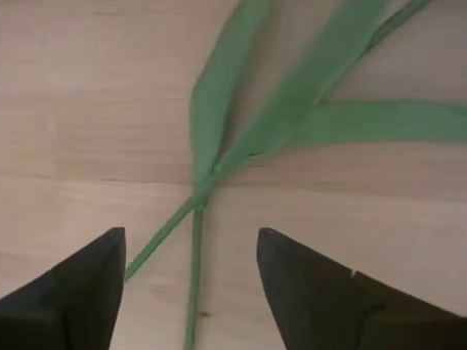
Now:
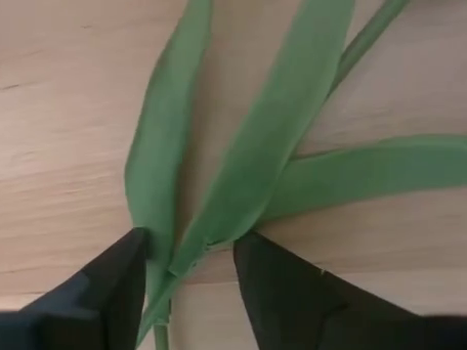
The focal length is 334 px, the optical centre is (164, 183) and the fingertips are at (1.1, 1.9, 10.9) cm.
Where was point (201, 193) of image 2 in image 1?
[246, 120]
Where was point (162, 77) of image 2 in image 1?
[235, 24]
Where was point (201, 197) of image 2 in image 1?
[246, 122]
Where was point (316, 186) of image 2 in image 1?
[339, 125]
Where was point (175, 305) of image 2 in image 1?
[212, 200]
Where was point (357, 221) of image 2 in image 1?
[364, 156]
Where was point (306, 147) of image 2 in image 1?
[336, 95]
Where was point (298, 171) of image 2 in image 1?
[324, 113]
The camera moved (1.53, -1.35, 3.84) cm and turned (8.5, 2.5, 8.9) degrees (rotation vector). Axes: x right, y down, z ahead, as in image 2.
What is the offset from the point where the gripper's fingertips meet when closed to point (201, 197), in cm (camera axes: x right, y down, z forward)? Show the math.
Match in image 1: (246, 122)
Lens distortion: small
Without the rotation = (246, 122) rotated by (-8.5, -2.5, -8.9) degrees = (223, 162)
Parallax in y = 162 - 197 = -35 px
Pixels from centre = 162 - 183 = -21 px
Depth = (focal length * move down - pixels from centre * move ahead) / parallax = (334 * (-1.35) - (-21) * 3.84) / (-35) = (-450.9 - (-80.64)) / (-35) = -370.26 / (-35) = 10.6 cm
Right of the camera = (x - centre x) * depth / focal length = (201 - 164) * 10.6 / 334 = 1.2 cm
Down from the camera = (y - centre y) * depth / focal length = (197 - 183) * 10.6 / 334 = 0.4 cm
Offset = (right, down, depth) - fingertips = (1.2, 0.4, 10.6) - (1.1, 1.9, 10.9) = (0.1, -1.5, -0.3) cm
Is that point where the fingertips would close? maybe
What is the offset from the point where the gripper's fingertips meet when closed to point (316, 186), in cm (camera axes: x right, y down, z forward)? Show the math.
Match in image 1: (339, 125)
Lens distortion: small
Without the rotation = (339, 125) rotated by (-8.5, -2.5, -8.9) degrees = (311, 152)
Parallax in y = 152 - 186 = -34 px
Pixels from centre = 152 - 183 = -31 px
Depth = (focal length * move down - pixels from centre * move ahead) / parallax = (334 * (-1.35) - (-31) * 3.84) / (-34) = (-450.9 - (-119.04)) / (-34) = -331.86 / (-34) = 9.8 cm
Right of the camera = (x - centre x) * depth / focal length = (316 - 164) * 9.8 / 334 = 4.5 cm
Down from the camera = (y - centre y) * depth / focal length = (186 - 183) * 9.8 / 334 = 0.1 cm
Offset = (right, down, depth) - fingertips = (4.5, 0.1, 9.8) - (1.1, 1.9, 10.9) = (3.4, -1.8, -1.1) cm
Is that point where the fingertips would close? no
